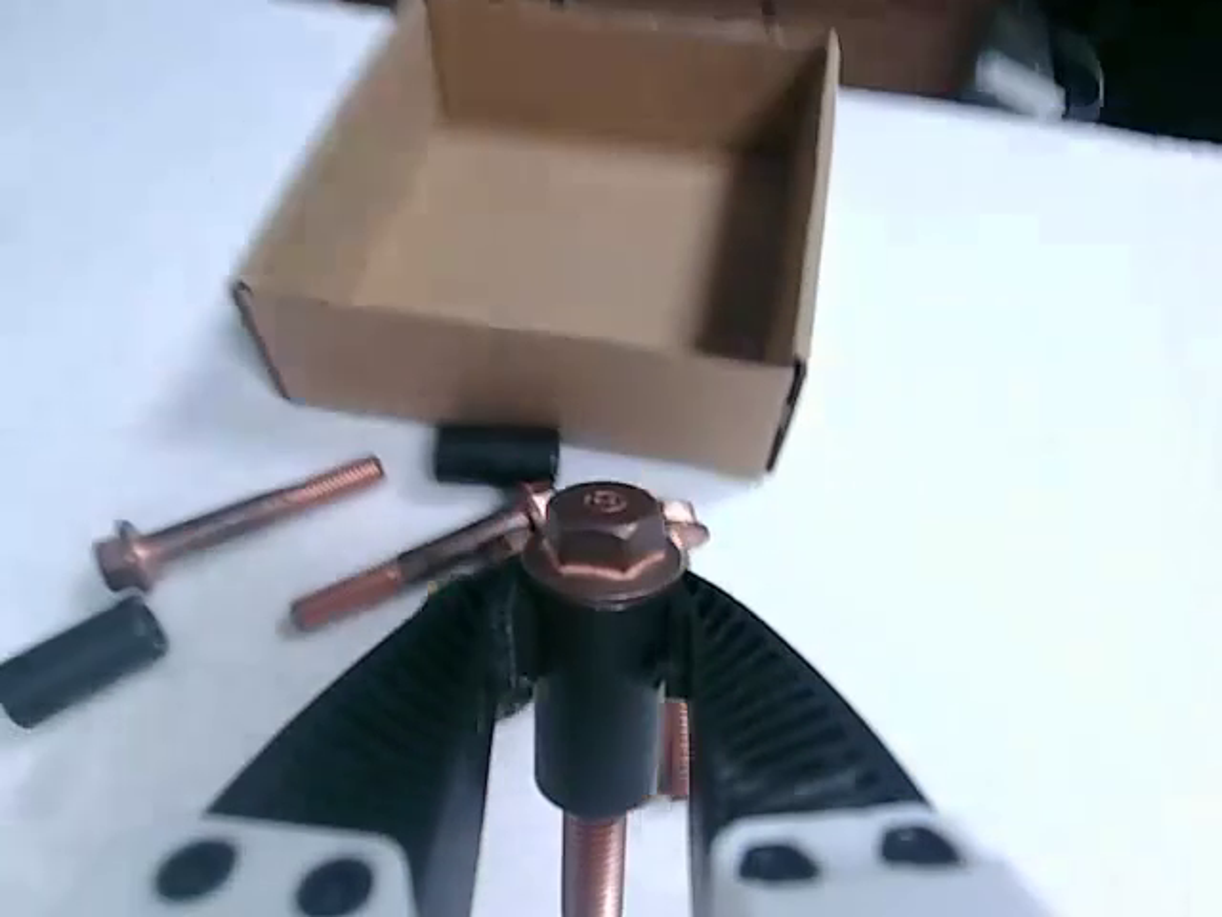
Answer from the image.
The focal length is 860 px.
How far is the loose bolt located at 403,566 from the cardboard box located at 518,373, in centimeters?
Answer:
about 6.0 cm
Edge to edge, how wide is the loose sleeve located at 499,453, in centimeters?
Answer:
about 1.8 cm
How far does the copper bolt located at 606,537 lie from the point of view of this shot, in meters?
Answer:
about 0.113 m
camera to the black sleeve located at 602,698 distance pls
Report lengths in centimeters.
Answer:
about 12.0 cm
